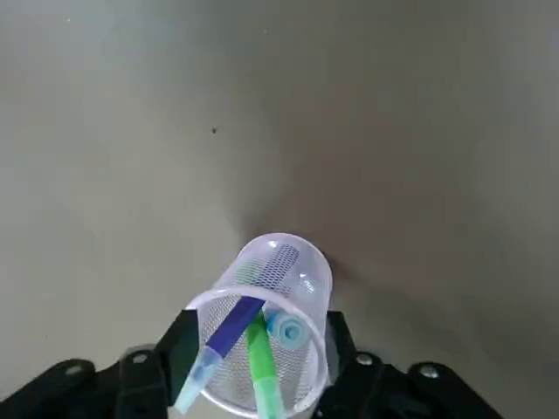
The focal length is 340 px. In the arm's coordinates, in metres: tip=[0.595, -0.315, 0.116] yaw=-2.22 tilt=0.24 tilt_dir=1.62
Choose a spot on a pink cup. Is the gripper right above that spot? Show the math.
Pink cup: pixel (307, 272)
Spot straight below the gripper: (278, 288)
Error right in the image ≈ 0.011 m
Error up in the image ≈ -0.007 m, after correcting for the viewing angle (in raw pixels, the point is above the landing spot)
Image right, in the arm's axes = (cos(yaw), sin(yaw)) = (cos(-2.22), sin(-2.22)) = (-0.605, -0.797)
Image up, in the arm's axes = (-sin(yaw), cos(yaw)) = (0.797, -0.605)
Move = error right · image right + error up · image up = 0.011 · (-0.605, -0.797) + (-0.007) · (0.797, -0.605) = (-0.012, -0.005) m
New position = tip + move = (0.595, -0.315) + (-0.012, -0.005) = (0.583, -0.320) m
Length of the move = √((-0.012)² + (-0.005)²) = 0.013 m
Lined up (within 0.02 m)? 0.013 < 0.02, so yes
